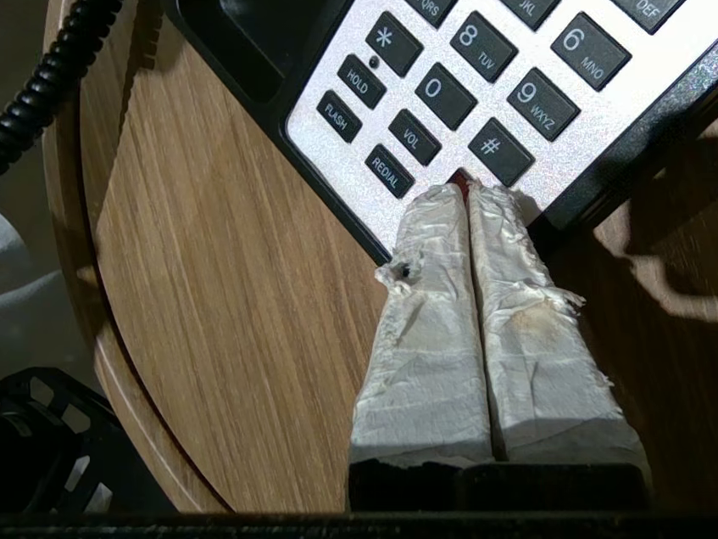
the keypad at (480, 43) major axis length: 1.5cm
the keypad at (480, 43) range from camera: 13.0cm
